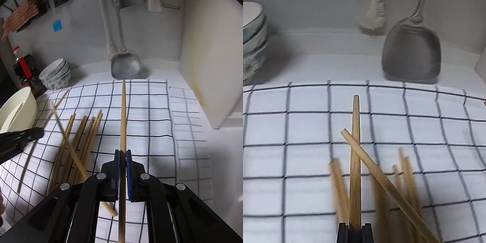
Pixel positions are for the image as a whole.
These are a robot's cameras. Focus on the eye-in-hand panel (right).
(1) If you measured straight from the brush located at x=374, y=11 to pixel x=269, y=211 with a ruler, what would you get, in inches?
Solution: 12.3 inches
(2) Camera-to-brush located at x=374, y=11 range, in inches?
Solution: 13.3 inches
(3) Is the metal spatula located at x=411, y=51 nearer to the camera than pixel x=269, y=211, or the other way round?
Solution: pixel x=269, y=211
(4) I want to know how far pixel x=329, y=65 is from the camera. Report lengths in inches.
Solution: 14.1 inches
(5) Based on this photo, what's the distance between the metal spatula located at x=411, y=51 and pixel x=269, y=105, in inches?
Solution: 7.8 inches
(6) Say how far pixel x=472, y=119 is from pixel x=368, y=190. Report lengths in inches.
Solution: 7.7 inches
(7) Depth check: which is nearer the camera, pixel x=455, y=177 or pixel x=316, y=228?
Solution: pixel x=316, y=228
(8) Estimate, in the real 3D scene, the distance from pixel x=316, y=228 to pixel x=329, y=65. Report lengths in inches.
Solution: 10.0 inches
